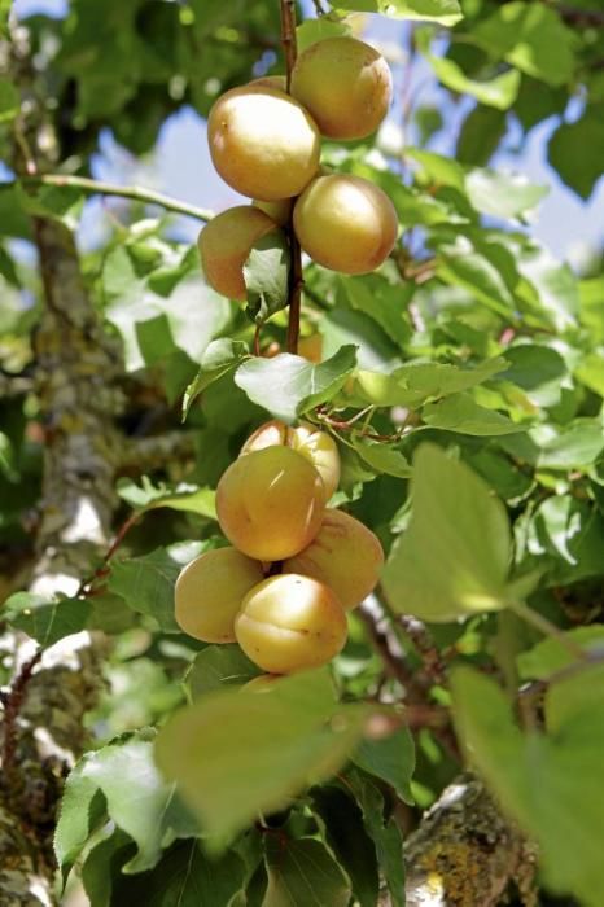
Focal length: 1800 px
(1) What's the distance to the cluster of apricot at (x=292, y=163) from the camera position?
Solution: 693 millimeters.
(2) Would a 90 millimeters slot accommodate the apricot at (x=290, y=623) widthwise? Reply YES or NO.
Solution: YES.
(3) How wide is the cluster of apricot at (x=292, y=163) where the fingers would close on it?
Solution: 78 millimeters.
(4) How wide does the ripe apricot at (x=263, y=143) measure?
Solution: 47 millimeters.
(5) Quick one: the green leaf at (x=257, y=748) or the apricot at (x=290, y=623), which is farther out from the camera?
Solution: The apricot.
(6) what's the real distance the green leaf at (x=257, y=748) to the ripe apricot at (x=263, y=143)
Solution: 274 millimeters.
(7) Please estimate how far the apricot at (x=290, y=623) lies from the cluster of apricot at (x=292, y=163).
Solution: 182 millimeters.
